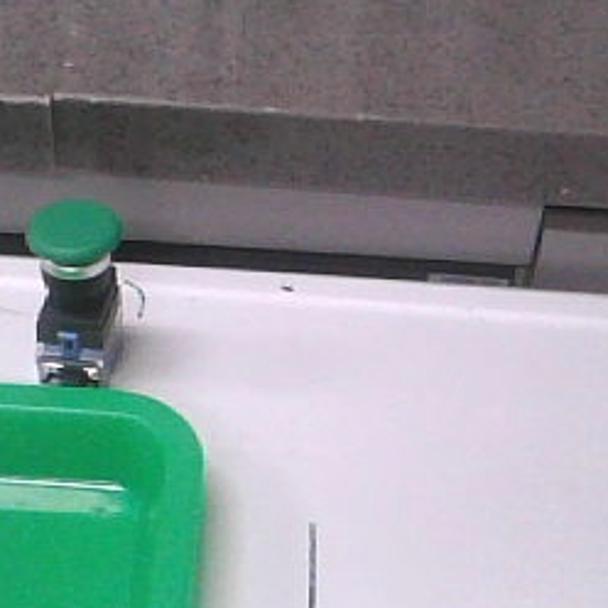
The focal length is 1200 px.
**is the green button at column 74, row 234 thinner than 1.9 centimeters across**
nope

